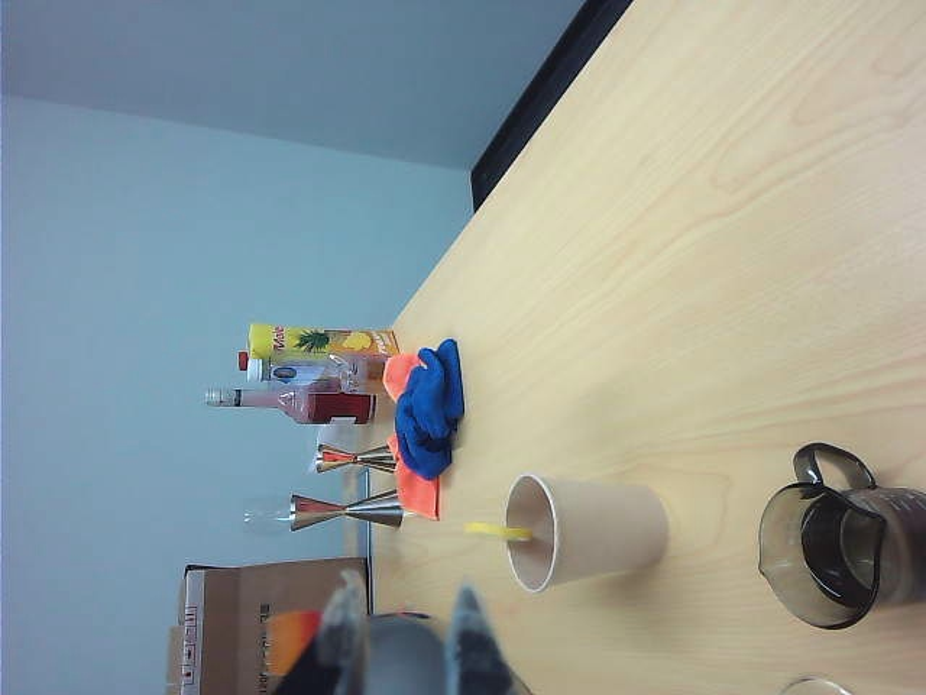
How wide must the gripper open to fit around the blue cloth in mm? 85
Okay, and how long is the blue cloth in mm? 171
